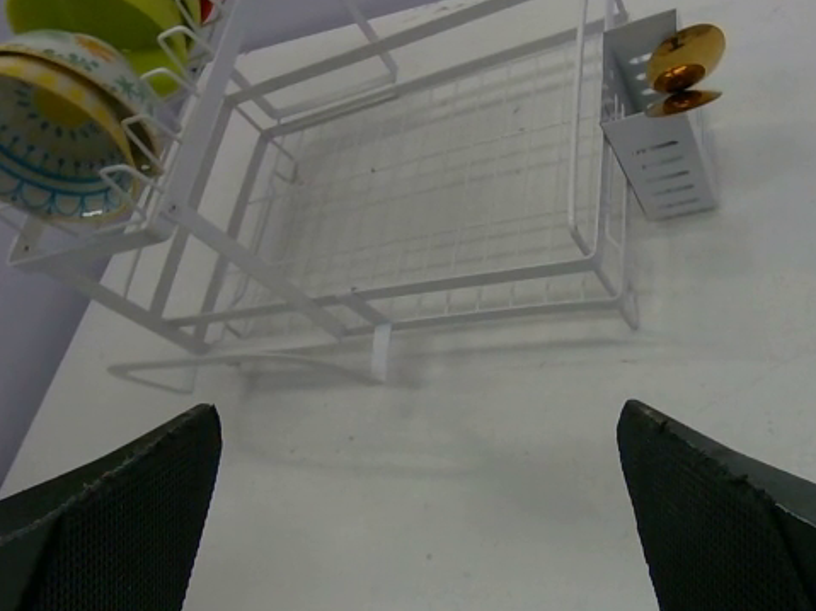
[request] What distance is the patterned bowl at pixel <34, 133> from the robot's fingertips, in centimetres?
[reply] My estimate: 38.0 cm.
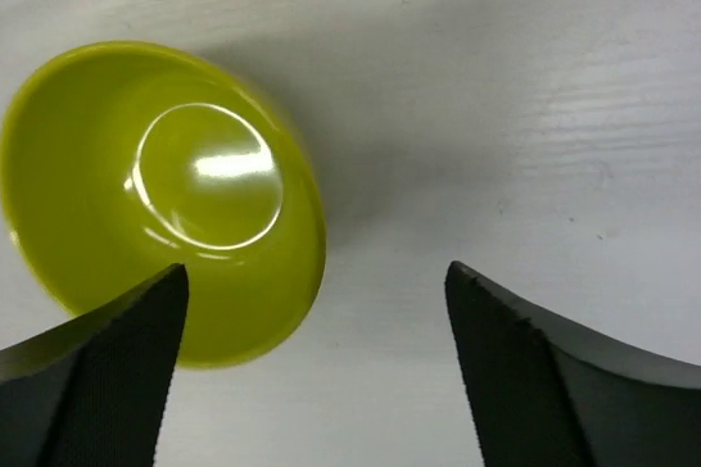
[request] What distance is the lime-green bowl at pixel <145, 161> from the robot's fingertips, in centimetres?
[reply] My estimate: 9.1 cm.
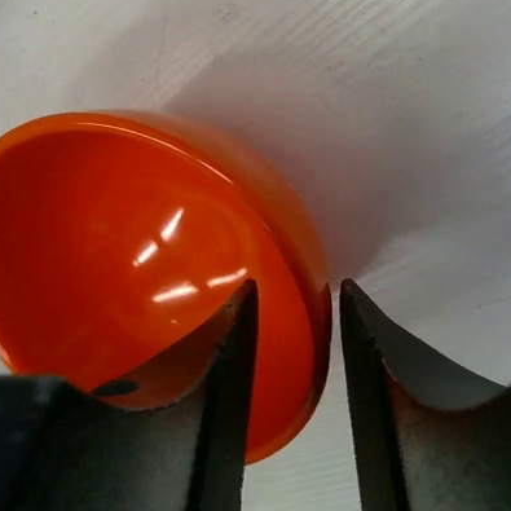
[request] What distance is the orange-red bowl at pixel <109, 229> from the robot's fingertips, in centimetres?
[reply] My estimate: 7.3 cm.
